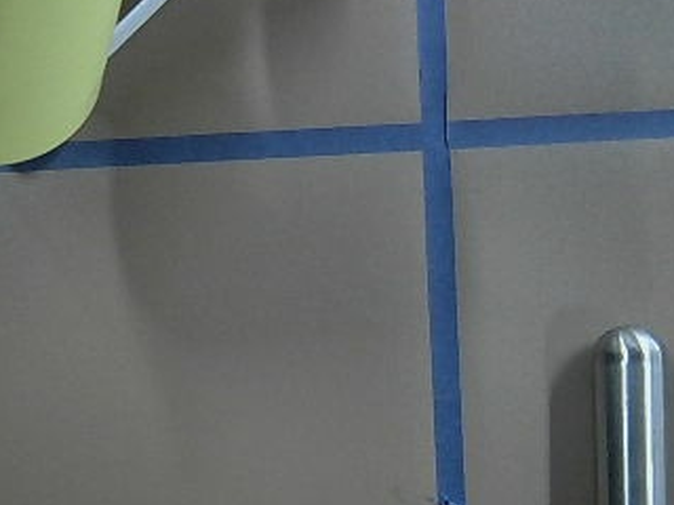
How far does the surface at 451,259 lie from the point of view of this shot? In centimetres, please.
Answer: It's about 35.3cm away.
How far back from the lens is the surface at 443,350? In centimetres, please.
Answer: 35.1cm or so.
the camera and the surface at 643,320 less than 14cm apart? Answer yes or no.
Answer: No.
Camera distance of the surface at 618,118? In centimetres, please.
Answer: 35.9cm or so.
